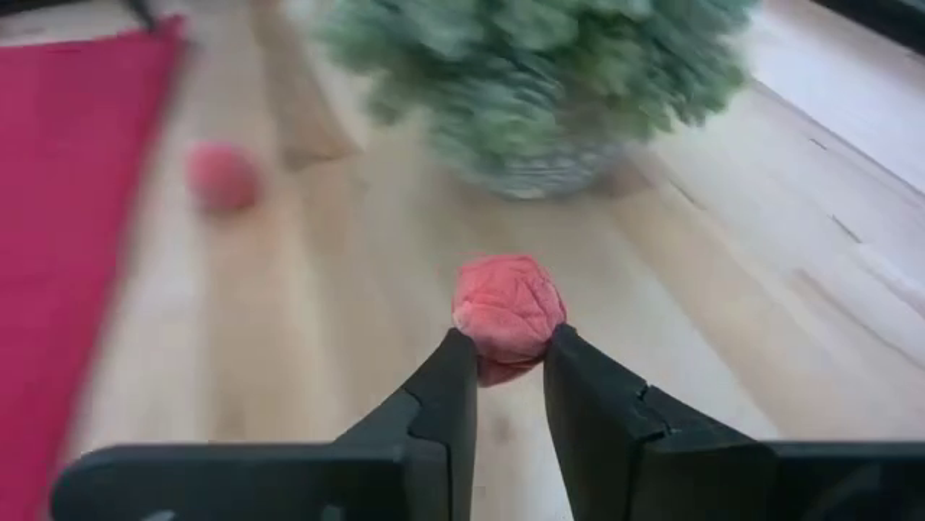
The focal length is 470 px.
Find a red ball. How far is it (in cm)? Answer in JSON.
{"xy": [223, 178], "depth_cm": 21.1}
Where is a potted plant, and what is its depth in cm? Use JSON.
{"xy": [544, 80], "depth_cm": 12.6}
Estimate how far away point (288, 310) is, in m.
0.186
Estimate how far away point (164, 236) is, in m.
0.214
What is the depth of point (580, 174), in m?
0.187
